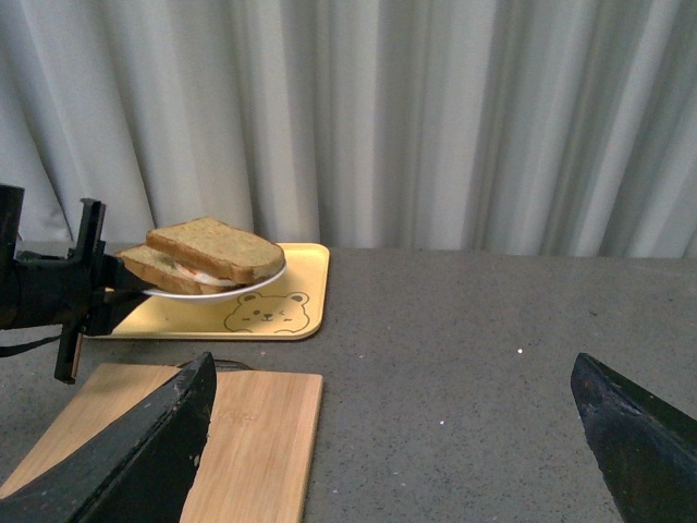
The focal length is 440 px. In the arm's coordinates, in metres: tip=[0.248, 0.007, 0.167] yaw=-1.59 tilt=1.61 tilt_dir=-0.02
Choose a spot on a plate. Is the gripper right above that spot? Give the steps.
Plate: at (192, 299)
Going straight down, the gripper lands: below the image
Error right in the image: about -0.179 m
Error up in the image: about 0.308 m
Image right, in the arm's axes = (cos(yaw), sin(yaw)) = (cos(-1.59), sin(-1.59)) = (-0.019, -1.000)
Image up, in the arm's axes = (-sin(yaw), cos(yaw)) = (1.000, -0.019)
Move = error right * image right + error up * image up = -0.179 * (-0.019, -1.000) + 0.308 * (1.000, -0.019) = (0.311, 0.173) m
New position = tip + move = (0.248, 0.007) + (0.311, 0.173) = (0.559, 0.180) m
Length of the move = sqrt(0.311^2 + 0.173^2) = 0.356 m
Lined up (within 0.02 m)? 0.356 >= 0.02, so no
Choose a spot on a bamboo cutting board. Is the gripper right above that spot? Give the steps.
Bamboo cutting board: at (257, 452)
Going straight down, the gripper lands: below the image
Error right in the image: about -0.093 m
Error up in the image: about 0.172 m
Image right, in the arm's axes = (cos(yaw), sin(yaw)) = (cos(-1.59), sin(-1.59)) = (-0.019, -1.000)
Image up, in the arm's axes = (-sin(yaw), cos(yaw)) = (1.000, -0.019)
Move = error right * image right + error up * image up = -0.093 * (-0.019, -1.000) + 0.172 * (1.000, -0.019) = (0.174, 0.090) m
New position = tip + move = (0.248, 0.007) + (0.174, 0.090) = (0.422, 0.097) m
Length of the move = sqrt(0.174^2 + 0.090^2) = 0.196 m
Lined up (within 0.02 m)? 0.196 >= 0.02, so no
